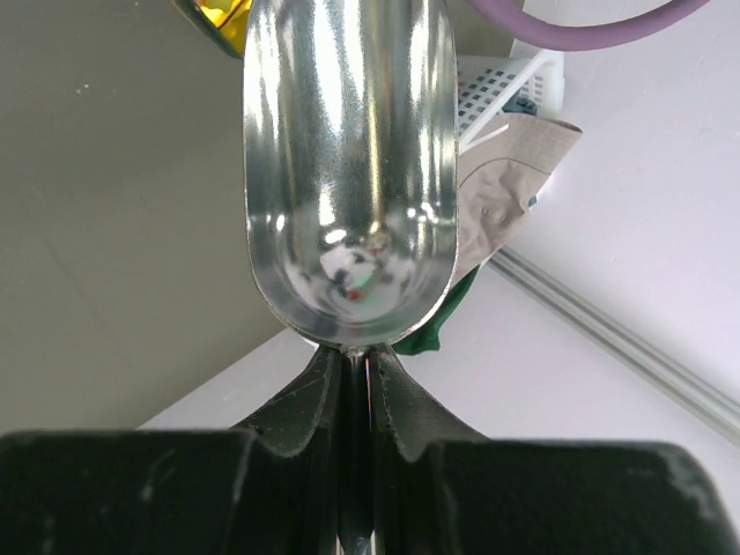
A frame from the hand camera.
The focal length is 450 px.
1. Tell me by how much the surface at column 659, row 168 is farther from the camera than the surface at column 672, row 490. (in cm)
45.8 centimetres
2. Give the range difference of the surface at column 227, row 362 relative to the surface at column 439, row 125. (in cm)
41.9 centimetres
3. how far apart the surface at column 672, row 490 and the surface at column 670, row 145
(in cm)
55.2 centimetres
4. Estimate depth: the surface at column 670, row 145. (in cm)
47.1 centimetres
5. If you stretched a string from the surface at column 439, row 125 straight to the surface at column 227, row 362, how long would it be? (in cm)
47.3 centimetres
